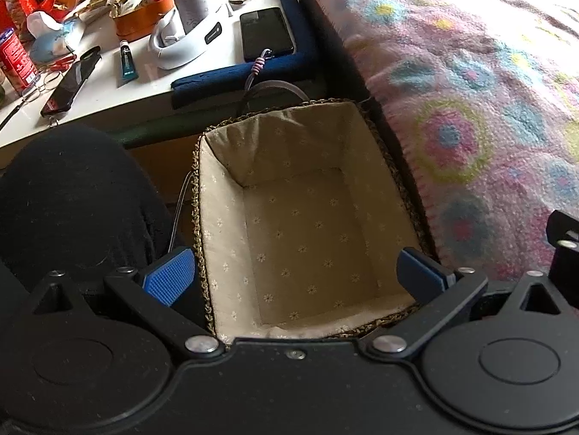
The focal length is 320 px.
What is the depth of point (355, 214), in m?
0.36
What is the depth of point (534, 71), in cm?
24.6
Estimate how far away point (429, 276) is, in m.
0.10
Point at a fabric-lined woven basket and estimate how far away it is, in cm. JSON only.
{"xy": [302, 218], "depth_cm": 36.2}
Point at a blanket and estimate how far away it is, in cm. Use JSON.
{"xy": [485, 60], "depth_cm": 26.4}
